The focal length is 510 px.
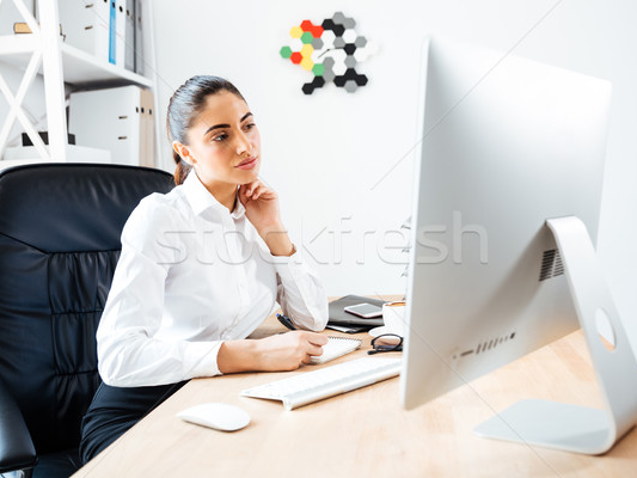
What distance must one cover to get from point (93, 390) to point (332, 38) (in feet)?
5.71

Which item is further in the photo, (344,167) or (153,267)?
(344,167)

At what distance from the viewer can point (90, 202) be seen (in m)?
1.24

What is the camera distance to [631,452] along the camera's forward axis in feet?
2.07

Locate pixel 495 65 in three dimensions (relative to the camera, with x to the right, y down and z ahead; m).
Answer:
(0.19, -0.19, 0.55)

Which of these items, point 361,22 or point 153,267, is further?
point 361,22

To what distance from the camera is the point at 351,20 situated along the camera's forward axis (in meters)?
2.23

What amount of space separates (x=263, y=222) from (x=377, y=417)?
0.77m

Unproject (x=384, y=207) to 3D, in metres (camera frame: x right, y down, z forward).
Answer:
(0.29, -0.14, 2.31)

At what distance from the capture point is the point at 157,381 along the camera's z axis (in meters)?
0.99

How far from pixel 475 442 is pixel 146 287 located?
27.8 inches

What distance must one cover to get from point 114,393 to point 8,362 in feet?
0.71

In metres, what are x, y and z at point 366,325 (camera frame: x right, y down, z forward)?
(0.12, 0.22, 1.31)

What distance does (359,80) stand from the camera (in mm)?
2259

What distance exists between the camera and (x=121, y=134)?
2134mm

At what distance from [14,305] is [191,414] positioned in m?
0.58

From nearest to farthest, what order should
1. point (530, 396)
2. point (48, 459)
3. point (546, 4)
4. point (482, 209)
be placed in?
point (482, 209) → point (530, 396) → point (48, 459) → point (546, 4)

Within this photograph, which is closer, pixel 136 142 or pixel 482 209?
pixel 482 209

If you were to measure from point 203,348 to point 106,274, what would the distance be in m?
0.40

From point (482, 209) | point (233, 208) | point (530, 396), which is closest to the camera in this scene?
point (482, 209)

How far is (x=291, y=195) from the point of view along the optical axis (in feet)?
7.81

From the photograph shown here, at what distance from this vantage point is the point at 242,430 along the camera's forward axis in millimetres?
712

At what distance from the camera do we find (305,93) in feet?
7.58
